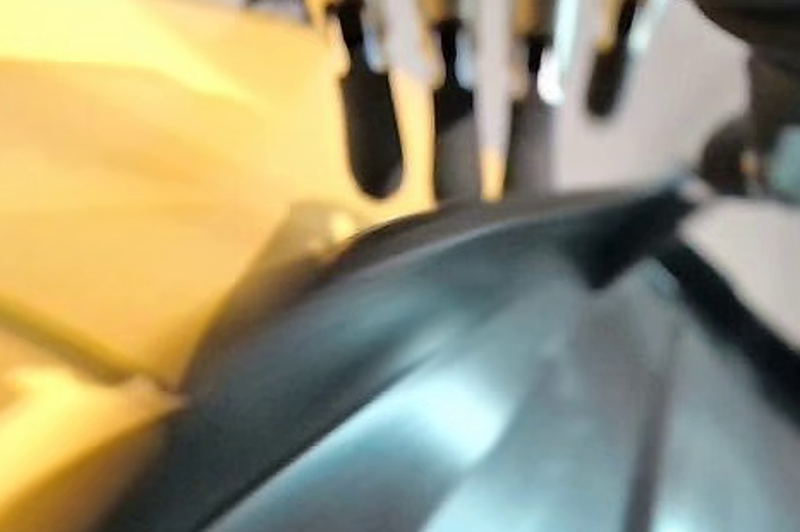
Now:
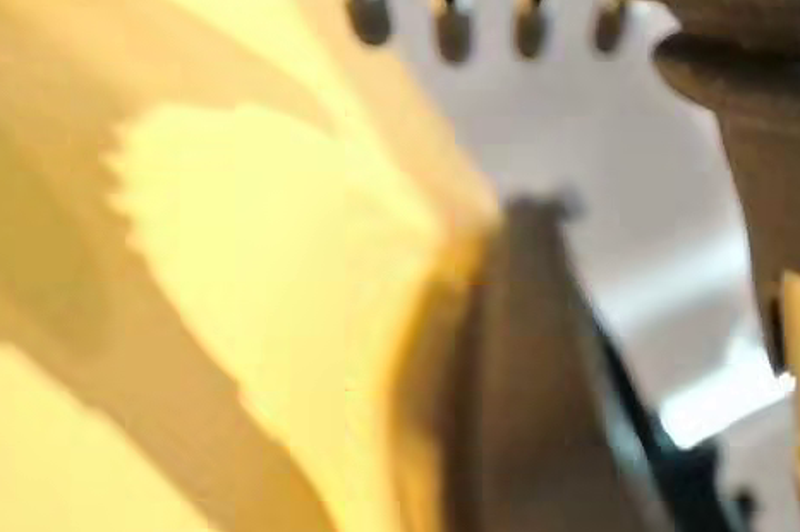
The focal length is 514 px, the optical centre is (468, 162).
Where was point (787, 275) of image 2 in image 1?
on the gripper
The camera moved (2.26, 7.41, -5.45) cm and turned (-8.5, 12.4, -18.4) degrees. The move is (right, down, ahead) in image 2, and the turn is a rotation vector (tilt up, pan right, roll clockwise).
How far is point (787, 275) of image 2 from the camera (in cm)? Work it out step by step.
Match in image 1: it moves with the camera, so can't triangulate
Depth ≈ 6.3 cm
